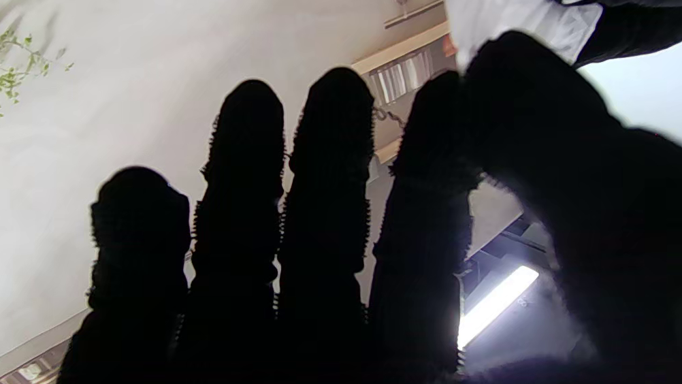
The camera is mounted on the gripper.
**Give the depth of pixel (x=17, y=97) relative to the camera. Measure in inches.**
18.9

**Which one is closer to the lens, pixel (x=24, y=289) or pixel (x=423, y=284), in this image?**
pixel (x=423, y=284)

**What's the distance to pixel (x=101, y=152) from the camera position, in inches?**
22.4

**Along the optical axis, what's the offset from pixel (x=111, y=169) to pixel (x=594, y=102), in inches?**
-20.4

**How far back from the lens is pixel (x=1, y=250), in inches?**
20.9

